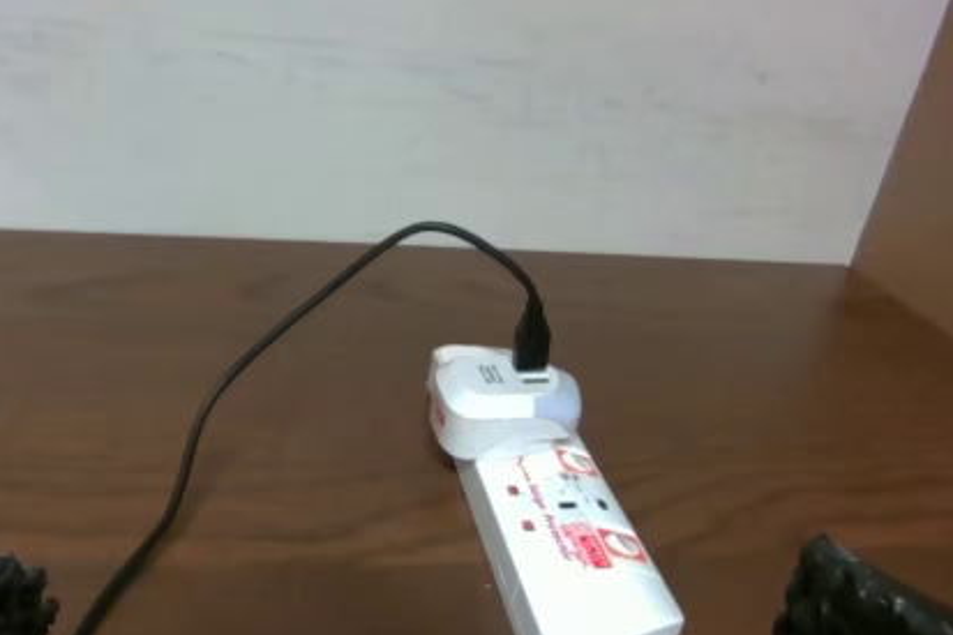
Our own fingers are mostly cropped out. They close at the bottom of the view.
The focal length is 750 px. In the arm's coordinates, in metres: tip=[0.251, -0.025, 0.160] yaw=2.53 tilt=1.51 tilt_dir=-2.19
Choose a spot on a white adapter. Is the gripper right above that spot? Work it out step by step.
White adapter: pixel (485, 396)
Going straight down, the gripper lands: below the picture
Offset right in the picture ~ 0.050 m
Offset up in the picture ~ 0.229 m
Picture right, in the arm's axes = (cos(yaw), sin(yaw)) = (cos(2.53), sin(2.53)) = (-0.819, 0.574)
Picture up, in the arm's axes = (-sin(yaw), cos(yaw)) = (-0.574, -0.819)
Move = offset right * picture right + offset up * picture up = 0.050 * (-0.819, 0.574) + 0.229 * (-0.574, -0.819) = (-0.172, -0.159) m
Goal = tip + move = (0.251, -0.025) + (-0.172, -0.159) = (0.079, -0.184) m
Length of the move = sqrt((-0.172)**2 + (-0.159)**2) = 0.234 m
Lined up (within 0.02 m)? 0.234 >= 0.02, so no
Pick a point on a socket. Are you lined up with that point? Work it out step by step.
Socket: pixel (573, 550)
Going straight down, the gripper lands: below the picture
Offset right in the picture ~ 0.083 m
Offset up in the picture ~ 0.161 m
Picture right, in the arm's axes = (cos(yaw), sin(yaw)) = (cos(2.53), sin(2.53)) = (-0.819, 0.574)
Picture up, in the arm's axes = (-sin(yaw), cos(yaw)) = (-0.574, -0.819)
Move = offset right * picture right + offset up * picture up = 0.083 * (-0.819, 0.574) + 0.161 * (-0.574, -0.819) = (-0.160, -0.084) m
Goal = tip + move = (0.251, -0.025) + (-0.160, -0.084) = (0.091, -0.109) m
Length of the move = sqrt((-0.160)**2 + (-0.084)**2) = 0.181 m
Lined up (within 0.02 m)? 0.181 >= 0.02, so no
